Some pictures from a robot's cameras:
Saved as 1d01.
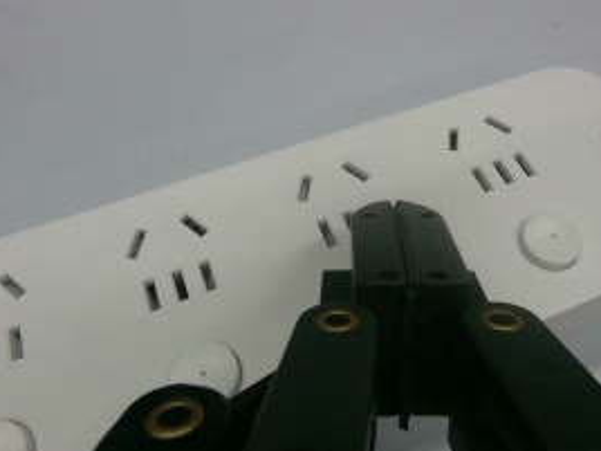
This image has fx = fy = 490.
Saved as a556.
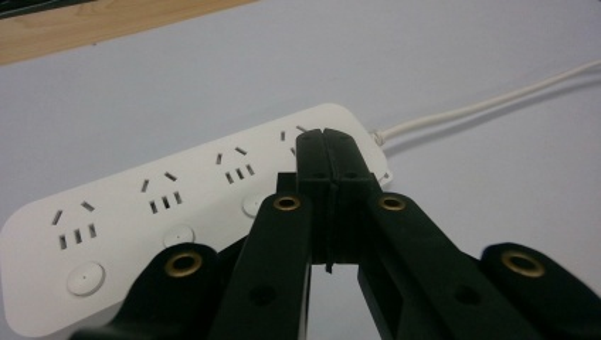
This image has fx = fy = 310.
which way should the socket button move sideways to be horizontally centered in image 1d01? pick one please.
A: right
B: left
B

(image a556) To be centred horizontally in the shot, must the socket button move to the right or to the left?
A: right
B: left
A

